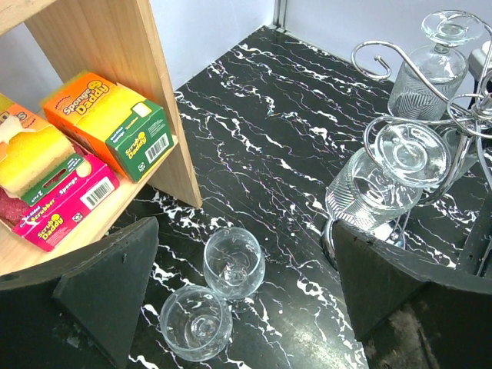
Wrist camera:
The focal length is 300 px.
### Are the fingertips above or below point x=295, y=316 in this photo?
Above.

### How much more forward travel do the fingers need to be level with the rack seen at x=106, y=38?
23.0 centimetres.

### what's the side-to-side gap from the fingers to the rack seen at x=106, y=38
Left 14.4 centimetres.

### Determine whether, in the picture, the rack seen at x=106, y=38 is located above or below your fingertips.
Above.

